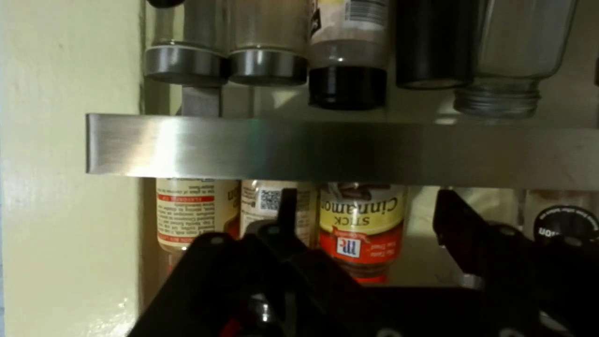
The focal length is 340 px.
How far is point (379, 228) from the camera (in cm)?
16.0
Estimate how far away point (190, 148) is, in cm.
13.5
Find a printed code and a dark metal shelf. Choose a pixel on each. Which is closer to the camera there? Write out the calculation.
Printed code: at (303, 206), depth ≈ 17.5 cm
Dark metal shelf: at (327, 148), depth ≈ 13.4 cm
Depths: 13.4 < 17.5
Closer: dark metal shelf
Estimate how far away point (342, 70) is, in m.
0.174
